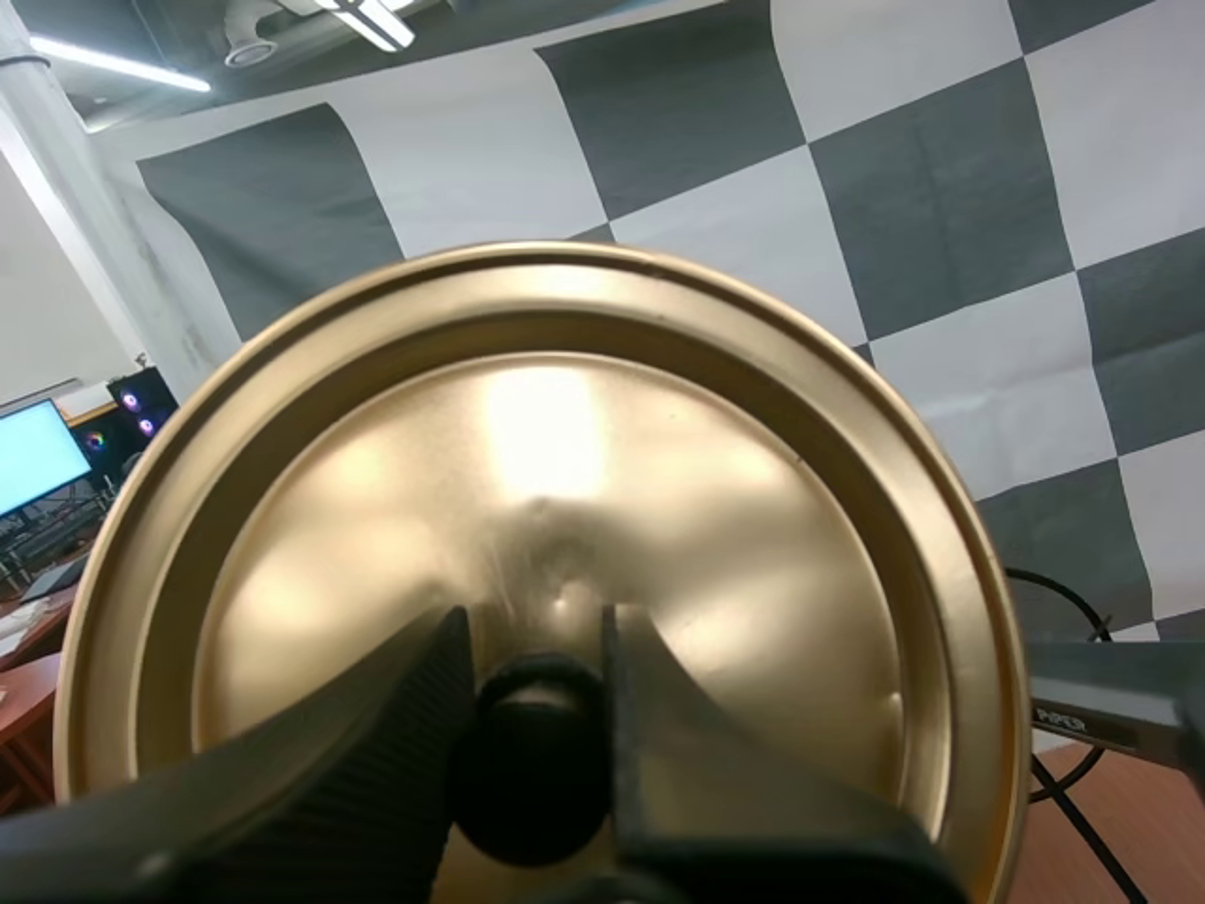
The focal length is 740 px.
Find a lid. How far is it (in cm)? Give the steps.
Location: (533, 434)
Edge pixels: (122, 496), (1007, 597)
Size in pixels = √((1007 - 122)² + (597 - 496)²) = 891 px
Real size ≈ 17.3 cm
Depth = focal length · real size / size in pixels = 740 · 17.3 / 891 = 14.4 cm
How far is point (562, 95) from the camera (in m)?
0.54
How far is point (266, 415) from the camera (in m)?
0.14
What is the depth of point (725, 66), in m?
0.53
